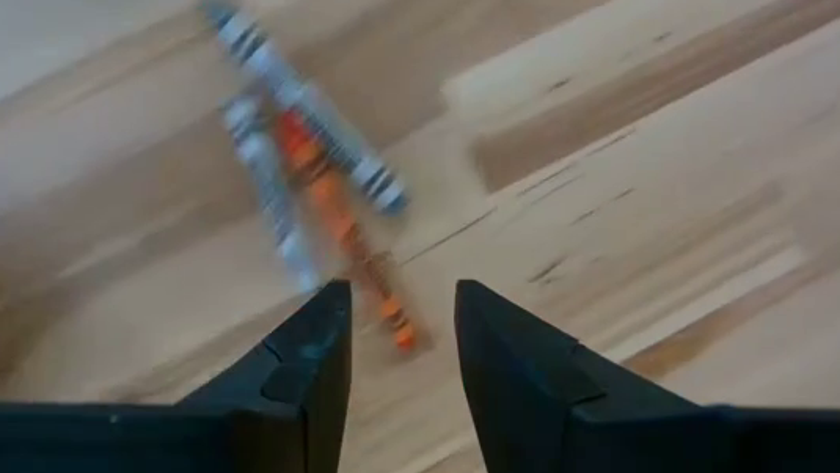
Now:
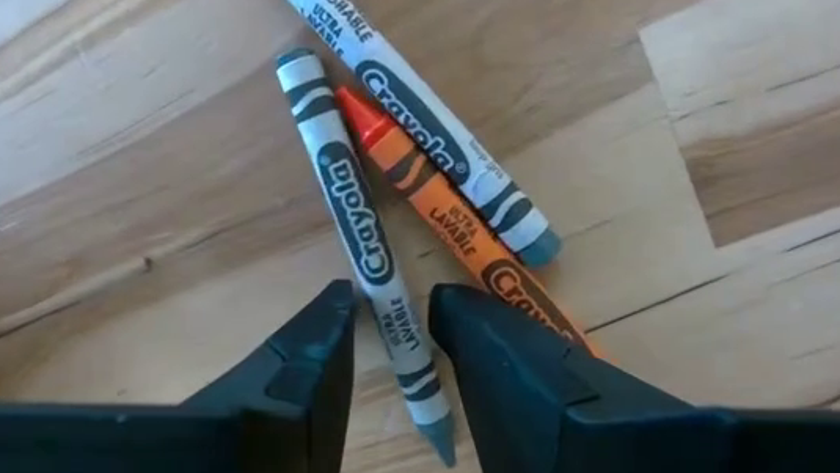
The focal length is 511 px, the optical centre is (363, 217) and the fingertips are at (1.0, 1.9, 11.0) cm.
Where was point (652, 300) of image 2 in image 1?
[452, 230]
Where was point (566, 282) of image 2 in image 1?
[404, 226]
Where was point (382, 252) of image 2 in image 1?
[290, 222]
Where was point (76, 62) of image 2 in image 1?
[78, 106]
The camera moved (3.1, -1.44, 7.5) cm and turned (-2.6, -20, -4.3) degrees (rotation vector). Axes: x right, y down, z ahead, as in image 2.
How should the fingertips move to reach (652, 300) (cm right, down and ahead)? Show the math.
In image 1: (452, 230)
Lens distortion: small
With the camera's turn undone = (452, 230) rotated by (2.6, 20, 4.3) degrees = (656, 222)
Disparity in y = 222 - 300 = -78 px
Pixels from centre = 222 - 217 = 5 px
Depth = (focal length * move down - pixels from centre * move ahead) / disparity = (511 * (-1.44) - 5 * 7.5) / (-78) = (-735.84 - 37.5) / (-78) = -773.34 / (-78) = 9.9 cm
Right of the camera = (x - centre x) * depth / focal length = (652 - 363) * 9.9 / 511 = 5.6 cm
Down from the camera = (y - centre y) * depth / focal length = (300 - 217) * 9.9 / 511 = 1.6 cm
Offset = (right, down, depth) - fingertips = (5.6, 1.6, 9.9) - (1.0, 1.9, 11.0) = (4.6, -0.3, -1.1) cm
Is that point where the fingertips would close? maybe
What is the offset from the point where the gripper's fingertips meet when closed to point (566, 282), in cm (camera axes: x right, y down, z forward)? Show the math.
In image 1: (404, 226)
Lens distortion: small
With the camera's turn undone = (404, 226) rotated by (2.6, 20, 4.3) degrees = (597, 213)
Disparity in y = 213 - 282 = -69 px
Pixels from centre = 213 - 217 = -4 px
Depth = (focal length * move down - pixels from centre * move ahead) / disparity = (511 * (-1.44) - (-4) * 7.5) / (-69) = (-735.84 - (-30)) / (-69) = -705.84 / (-69) = 10.2 cm
Right of the camera = (x - centre x) * depth / focal length = (566 - 363) * 10.2 / 511 = 4.1 cm
Down from the camera = (y - centre y) * depth / focal length = (282 - 217) * 10.2 / 511 = 1.3 cm
Offset = (right, down, depth) - fingertips = (4.1, 1.3, 10.2) - (1.0, 1.9, 11.0) = (3.1, -0.6, -0.8) cm
Is that point where the fingertips would close? maybe
